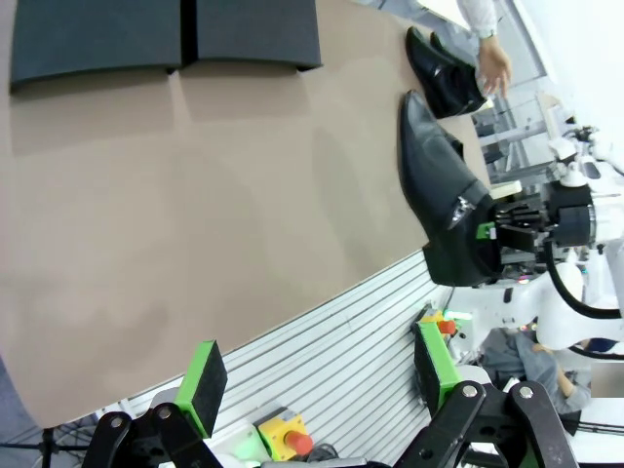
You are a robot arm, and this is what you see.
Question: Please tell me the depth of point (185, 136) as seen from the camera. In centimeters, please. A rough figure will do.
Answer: 44cm.

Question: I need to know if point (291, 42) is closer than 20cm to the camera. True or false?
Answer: False.

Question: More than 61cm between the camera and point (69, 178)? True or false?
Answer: False.

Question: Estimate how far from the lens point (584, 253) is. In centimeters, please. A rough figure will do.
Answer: 209cm.

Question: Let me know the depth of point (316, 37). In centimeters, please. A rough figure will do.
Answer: 51cm.

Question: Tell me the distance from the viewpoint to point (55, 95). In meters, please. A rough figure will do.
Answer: 0.33m.

